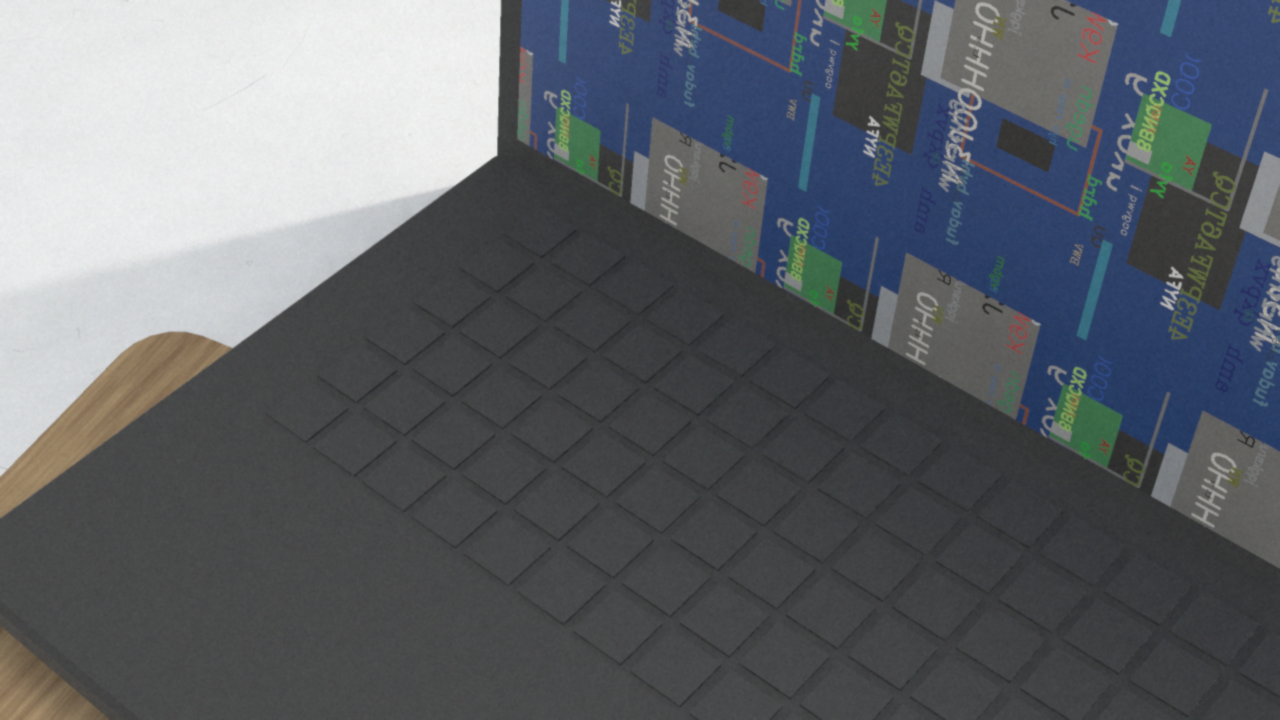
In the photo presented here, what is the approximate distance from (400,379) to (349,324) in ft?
0.093

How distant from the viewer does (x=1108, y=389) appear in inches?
19.86

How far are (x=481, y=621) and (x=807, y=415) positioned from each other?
10.9 centimetres

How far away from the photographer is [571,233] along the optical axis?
59.6 cm

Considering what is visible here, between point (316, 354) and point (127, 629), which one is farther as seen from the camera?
point (316, 354)

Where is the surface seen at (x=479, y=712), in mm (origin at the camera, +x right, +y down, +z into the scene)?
(-39, 85, 480)

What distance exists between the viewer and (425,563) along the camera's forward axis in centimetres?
51.2

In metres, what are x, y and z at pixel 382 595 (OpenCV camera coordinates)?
(-0.066, 0.060, 0.505)

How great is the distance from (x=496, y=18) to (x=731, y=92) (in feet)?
0.572

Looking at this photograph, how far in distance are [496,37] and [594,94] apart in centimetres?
11.6

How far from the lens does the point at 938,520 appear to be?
0.517 m

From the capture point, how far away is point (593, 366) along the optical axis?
21.96 inches

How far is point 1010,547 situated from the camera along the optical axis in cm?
51.1

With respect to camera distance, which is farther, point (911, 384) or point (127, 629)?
point (911, 384)

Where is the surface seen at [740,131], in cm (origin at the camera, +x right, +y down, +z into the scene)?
(2.8, -6.3, 54.8)

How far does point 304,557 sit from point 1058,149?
217 mm

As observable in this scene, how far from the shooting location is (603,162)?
59.3cm

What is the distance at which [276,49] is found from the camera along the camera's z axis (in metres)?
0.684

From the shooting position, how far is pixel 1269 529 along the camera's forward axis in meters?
0.491

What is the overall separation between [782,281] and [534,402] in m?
0.079
